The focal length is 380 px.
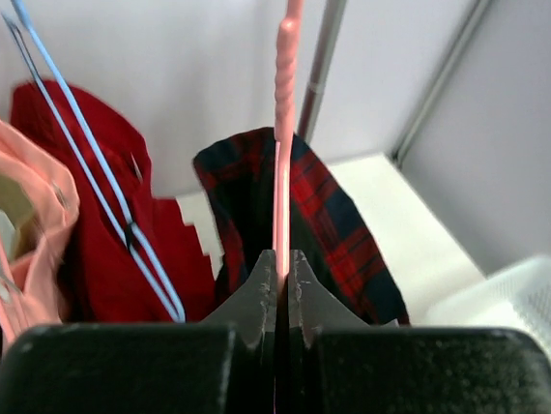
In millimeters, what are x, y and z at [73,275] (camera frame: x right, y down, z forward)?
(-210, 71, 395)

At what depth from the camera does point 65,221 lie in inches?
14.23

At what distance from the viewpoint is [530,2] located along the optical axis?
64.0 cm

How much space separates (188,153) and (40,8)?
311 millimetres

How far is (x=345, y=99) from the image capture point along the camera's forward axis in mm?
770

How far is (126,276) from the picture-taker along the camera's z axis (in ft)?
1.21

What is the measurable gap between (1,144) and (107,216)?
0.447 feet

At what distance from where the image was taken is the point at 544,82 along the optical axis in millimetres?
649

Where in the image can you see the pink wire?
[283, 124]

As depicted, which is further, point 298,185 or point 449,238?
point 449,238

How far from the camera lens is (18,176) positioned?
40.0 centimetres

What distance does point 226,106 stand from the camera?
653mm

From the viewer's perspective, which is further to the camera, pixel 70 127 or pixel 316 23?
pixel 316 23

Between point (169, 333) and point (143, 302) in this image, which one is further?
point (143, 302)

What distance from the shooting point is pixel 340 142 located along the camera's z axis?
0.87 m

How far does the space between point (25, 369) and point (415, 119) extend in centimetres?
98.1

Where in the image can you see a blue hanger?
[83, 163]

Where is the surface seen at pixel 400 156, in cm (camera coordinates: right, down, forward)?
(32.9, -13.6, 99.2)

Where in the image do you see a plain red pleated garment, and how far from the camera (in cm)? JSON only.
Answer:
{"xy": [102, 251], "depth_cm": 37.8}

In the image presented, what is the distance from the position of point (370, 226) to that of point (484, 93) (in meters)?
0.36
